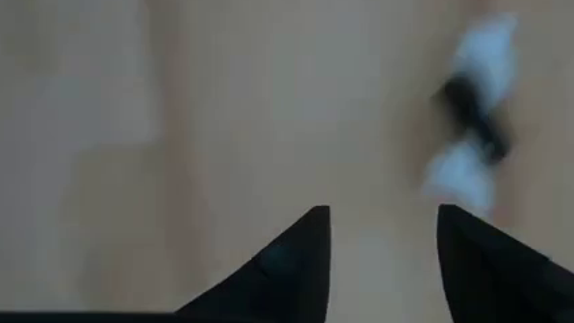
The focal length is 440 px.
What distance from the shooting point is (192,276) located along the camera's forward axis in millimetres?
189

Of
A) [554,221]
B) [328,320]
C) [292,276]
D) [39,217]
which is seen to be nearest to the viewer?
[292,276]

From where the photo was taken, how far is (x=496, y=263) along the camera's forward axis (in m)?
0.071

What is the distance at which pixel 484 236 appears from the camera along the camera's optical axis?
8.2 cm

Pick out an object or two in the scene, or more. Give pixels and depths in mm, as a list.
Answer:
- white-and-black group (473, 106): 152 mm

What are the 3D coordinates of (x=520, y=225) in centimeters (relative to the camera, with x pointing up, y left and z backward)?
(-2.5, -9.0, -15.9)

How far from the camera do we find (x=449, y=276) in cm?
9.2

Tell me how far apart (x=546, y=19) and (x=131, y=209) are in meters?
0.181

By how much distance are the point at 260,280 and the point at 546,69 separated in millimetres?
140

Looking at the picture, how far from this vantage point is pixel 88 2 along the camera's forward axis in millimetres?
187

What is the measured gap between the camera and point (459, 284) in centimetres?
8.7

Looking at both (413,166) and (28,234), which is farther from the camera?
(28,234)

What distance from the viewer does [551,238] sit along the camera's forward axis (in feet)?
0.515

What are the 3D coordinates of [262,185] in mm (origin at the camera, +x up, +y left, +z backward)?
(-9, 9, -179)

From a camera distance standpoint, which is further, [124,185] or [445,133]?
[124,185]

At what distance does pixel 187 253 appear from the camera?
0.189 metres

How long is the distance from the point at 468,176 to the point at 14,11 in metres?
0.197

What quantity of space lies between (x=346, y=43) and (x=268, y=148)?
2.02 inches
